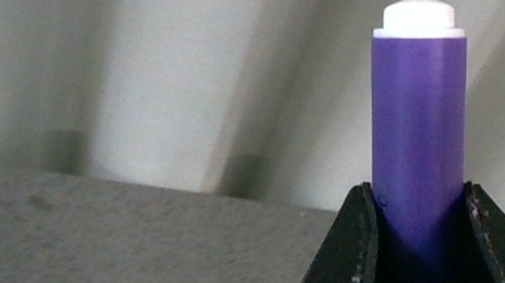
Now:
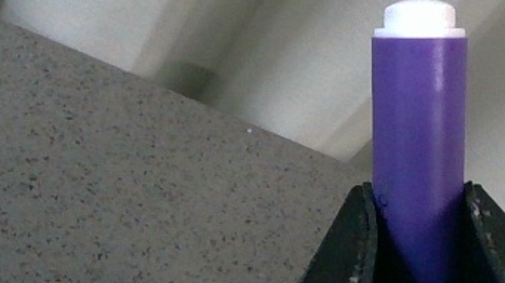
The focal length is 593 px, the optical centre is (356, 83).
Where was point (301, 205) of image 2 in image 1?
hidden
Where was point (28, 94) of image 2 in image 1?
[131, 236]
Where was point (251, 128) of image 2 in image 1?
[303, 211]
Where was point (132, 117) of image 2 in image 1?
[210, 231]
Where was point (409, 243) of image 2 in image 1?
moved
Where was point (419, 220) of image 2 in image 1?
moved
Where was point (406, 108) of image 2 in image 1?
moved
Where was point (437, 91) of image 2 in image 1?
moved
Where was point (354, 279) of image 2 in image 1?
on the gripper
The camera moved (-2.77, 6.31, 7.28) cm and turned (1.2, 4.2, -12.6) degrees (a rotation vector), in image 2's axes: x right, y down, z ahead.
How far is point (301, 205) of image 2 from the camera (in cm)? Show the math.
In image 1: hidden, so can't triangulate
Depth ≈ 35.1 cm
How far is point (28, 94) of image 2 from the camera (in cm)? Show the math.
In image 1: (131, 236)
Lens distortion: small
Without the rotation = (131, 236) rotated by (-1.2, -4.2, 12.6) degrees = (48, 195)
Parallax in y = 195 − 94 = 101 px
Pixels from centre = 195 − 83 = 112 px
Depth = (focal length × move down − pixels from centre × move ahead) / parallax = (593 × 6.31 − 112 × 7.28) / 101 = (3741.83 − 815.36) / 101 = 2926.47 / 101 = 29.0 cm
